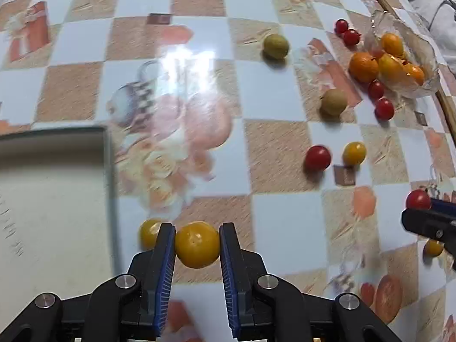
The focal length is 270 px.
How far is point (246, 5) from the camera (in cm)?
28.0
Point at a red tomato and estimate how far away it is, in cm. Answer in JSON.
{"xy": [318, 158], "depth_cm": 20.2}
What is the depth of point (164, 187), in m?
0.20
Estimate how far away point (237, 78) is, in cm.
24.1
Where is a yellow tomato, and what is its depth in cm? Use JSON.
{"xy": [196, 240], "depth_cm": 10.9}
